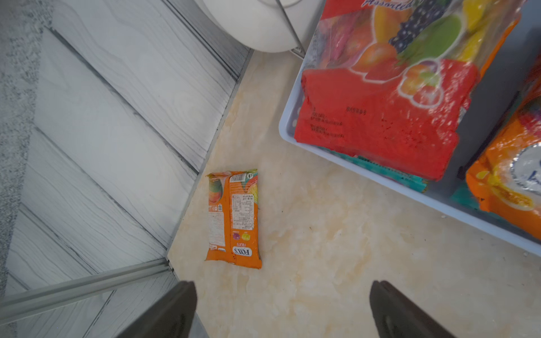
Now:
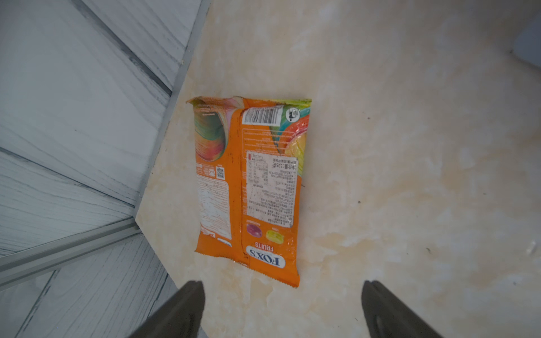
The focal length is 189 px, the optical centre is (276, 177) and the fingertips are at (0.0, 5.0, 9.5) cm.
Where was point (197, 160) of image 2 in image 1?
[209, 204]
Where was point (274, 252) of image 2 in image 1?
[246, 246]
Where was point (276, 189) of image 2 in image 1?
[245, 211]
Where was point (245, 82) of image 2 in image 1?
[232, 164]
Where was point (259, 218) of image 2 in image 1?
[238, 228]
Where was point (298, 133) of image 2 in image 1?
[253, 183]
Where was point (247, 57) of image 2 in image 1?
[233, 154]
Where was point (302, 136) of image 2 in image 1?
[254, 184]
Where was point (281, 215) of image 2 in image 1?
[248, 223]
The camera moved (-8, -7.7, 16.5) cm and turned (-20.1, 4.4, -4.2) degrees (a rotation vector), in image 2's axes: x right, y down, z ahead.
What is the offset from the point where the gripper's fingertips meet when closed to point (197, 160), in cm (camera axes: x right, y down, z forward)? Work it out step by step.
In image 1: (209, 204)
Lens distortion: small, but non-square pixels can throw off triangulation
Depth by eye ~ 20.1 cm
Right of the camera = (x - centre x) * depth / focal length = (197 - 276) * 20.1 / 189 = -8.4 cm
Down from the camera = (y - centre y) * depth / focal length = (160 - 177) * 20.1 / 189 = -1.8 cm
Offset = (right, down, depth) - fingertips = (-8.4, -1.8, 20.1) - (0.0, 5.0, 9.5) = (-8.4, -6.8, 10.6) cm
Is that point where the fingertips would close? no
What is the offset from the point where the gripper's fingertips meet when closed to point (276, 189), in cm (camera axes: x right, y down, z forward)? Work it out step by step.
In image 1: (245, 211)
Lens distortion: small, but non-square pixels can throw off triangulation
Depth by eye ~ 16.2 cm
Right of the camera = (x - centre x) * depth / focal length = (276 - 276) * 16.2 / 189 = 0.0 cm
Down from the camera = (y - centre y) * depth / focal length = (189 - 177) * 16.2 / 189 = 1.0 cm
Offset = (right, down, depth) - fingertips = (0.0, 1.0, 16.2) - (0.0, 5.0, 9.5) = (0.0, -4.0, 6.7) cm
Is that point where the fingertips would close? no
